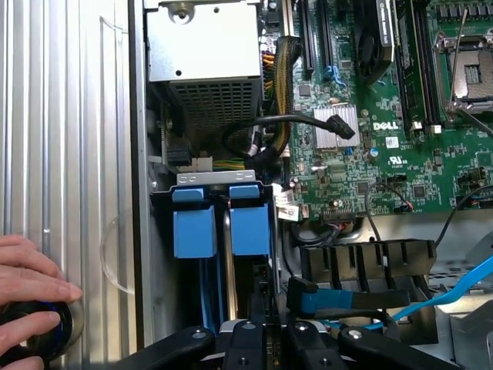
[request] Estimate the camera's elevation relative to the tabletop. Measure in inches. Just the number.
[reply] 13.1
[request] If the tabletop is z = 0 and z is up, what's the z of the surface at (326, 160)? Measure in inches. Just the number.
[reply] 0.7
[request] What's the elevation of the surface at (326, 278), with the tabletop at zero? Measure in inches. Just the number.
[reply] 3.7
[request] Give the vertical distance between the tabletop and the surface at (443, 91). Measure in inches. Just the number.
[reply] 0.7
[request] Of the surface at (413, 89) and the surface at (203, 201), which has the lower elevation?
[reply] surface at (413, 89)
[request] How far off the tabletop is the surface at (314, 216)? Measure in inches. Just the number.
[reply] 0.7
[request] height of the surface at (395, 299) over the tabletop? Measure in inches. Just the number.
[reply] 7.0
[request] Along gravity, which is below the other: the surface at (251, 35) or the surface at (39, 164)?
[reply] surface at (39, 164)
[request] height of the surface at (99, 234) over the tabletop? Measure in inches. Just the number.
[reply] 0.0
